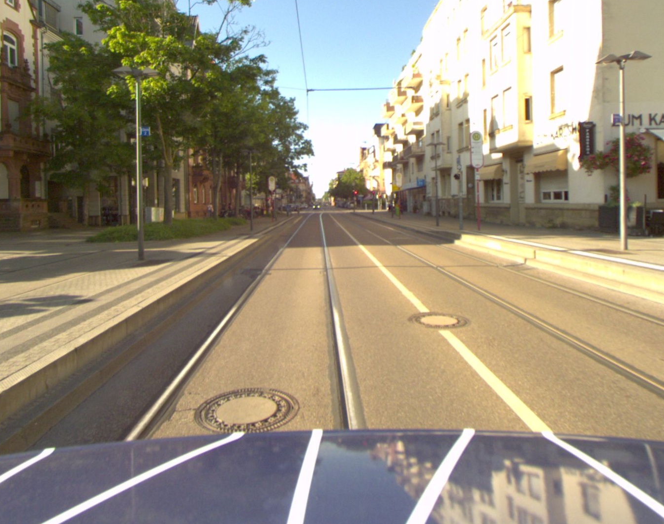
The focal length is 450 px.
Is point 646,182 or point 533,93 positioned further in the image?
point 533,93

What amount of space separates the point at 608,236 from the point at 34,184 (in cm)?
3130

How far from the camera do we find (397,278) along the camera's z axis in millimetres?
9581

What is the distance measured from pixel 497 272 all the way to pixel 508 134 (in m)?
15.6

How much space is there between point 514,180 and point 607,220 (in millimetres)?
9023

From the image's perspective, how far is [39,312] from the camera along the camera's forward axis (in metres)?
6.18

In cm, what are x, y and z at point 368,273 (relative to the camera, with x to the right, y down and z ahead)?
(81, 24, 1039)

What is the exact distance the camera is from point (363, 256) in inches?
536

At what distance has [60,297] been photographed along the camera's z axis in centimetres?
713

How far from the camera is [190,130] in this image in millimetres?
20601

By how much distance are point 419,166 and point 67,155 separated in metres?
37.7

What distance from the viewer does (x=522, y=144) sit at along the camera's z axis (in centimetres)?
2213

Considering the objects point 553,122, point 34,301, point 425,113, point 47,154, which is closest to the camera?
point 34,301

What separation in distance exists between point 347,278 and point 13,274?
7645 millimetres

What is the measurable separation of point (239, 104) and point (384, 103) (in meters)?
48.9

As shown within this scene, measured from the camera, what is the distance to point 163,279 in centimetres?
836

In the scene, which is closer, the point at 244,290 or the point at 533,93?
the point at 244,290

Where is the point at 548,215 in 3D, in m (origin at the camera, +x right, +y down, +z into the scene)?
(10.18, -2.26, 21.34)

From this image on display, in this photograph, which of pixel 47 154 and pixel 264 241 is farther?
pixel 47 154

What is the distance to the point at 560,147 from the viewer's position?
19781 millimetres

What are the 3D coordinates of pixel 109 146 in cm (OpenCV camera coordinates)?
(-1416, -736, 2729)

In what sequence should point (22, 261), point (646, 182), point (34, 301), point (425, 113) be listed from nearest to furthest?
point (34, 301) < point (22, 261) < point (646, 182) < point (425, 113)

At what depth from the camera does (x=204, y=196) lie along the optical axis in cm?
4498
